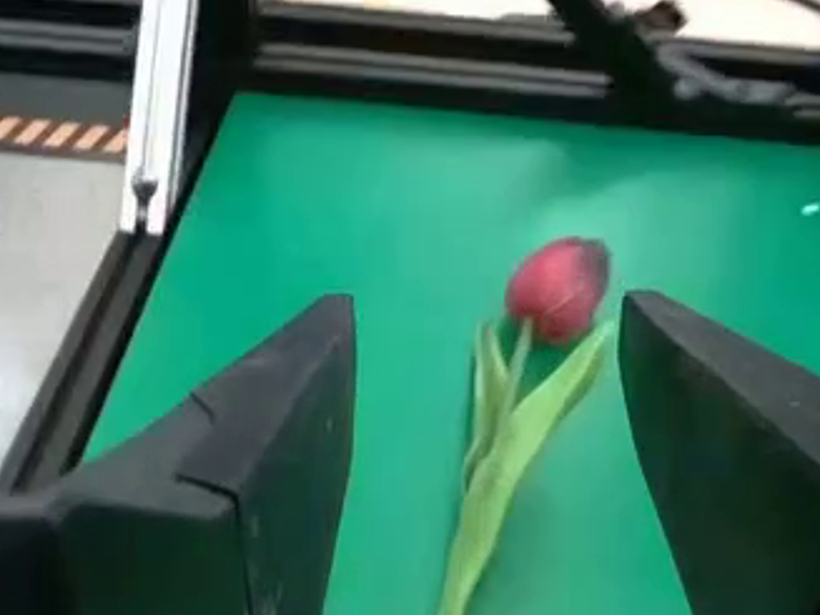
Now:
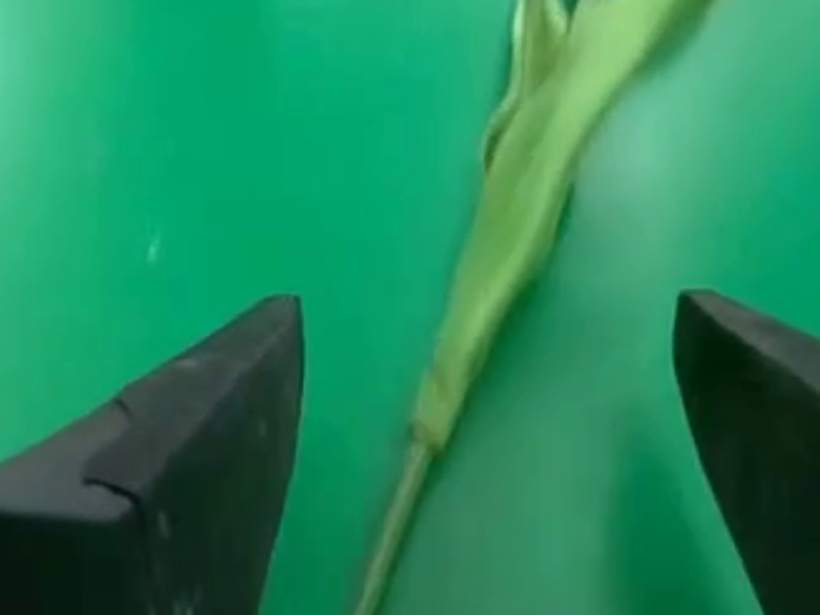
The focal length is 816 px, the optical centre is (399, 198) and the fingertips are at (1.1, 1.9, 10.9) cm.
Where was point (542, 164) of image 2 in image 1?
[498, 495]
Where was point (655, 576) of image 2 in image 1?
out of view
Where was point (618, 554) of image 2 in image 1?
out of view
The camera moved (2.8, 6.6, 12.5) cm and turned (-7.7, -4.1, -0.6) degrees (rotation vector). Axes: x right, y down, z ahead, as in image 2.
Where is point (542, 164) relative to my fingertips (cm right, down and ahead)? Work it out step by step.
Match in image 1: (498, 495)
Lens distortion: small
With the camera's turn undone = (498, 495) rotated by (7.7, 4.1, 0.6) degrees = (550, 380)
Parallax in y = 380 - 164 = 216 px
Pixels from centre = 380 - 198 = 182 px
Depth = (focal length · move down - pixels from centre · move ahead) / parallax = (816 · 6.6 - 182 · 12.5) / 216 = (5385.6 - 2275) / 216 = 3110.6 / 216 = 14.4 cm
Right of the camera = (x - centre x) · depth / focal length = (542 - 399) · 14.4 / 816 = 2.5 cm
Down from the camera = (y - centre y) · depth / focal length = (164 - 198) · 14.4 / 816 = -0.6 cm
From the fingertips = (right, down, depth) - fingertips = (2.5, -0.6, 14.4) - (1.1, 1.9, 10.9) = (1.4, -2.5, 3.5) cm
Between the fingers? no
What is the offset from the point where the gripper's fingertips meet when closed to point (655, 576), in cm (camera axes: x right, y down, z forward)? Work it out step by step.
Match in image 1: out of view, so can't triangulate
Depth ≈ 10.7 cm
Right of the camera = (x - centre x) · depth / focal length = (655 - 399) · 10.7 / 816 = 3.4 cm
Down from the camera = (y - centre y) · depth / focal length = (576 - 198) · 10.7 / 816 = 5.0 cm
From the fingertips = (right, down, depth) - fingertips = (3.4, 5.0, 10.7) - (1.1, 1.9, 10.9) = (2.3, 3.1, -0.2) cm
Between the fingers? no
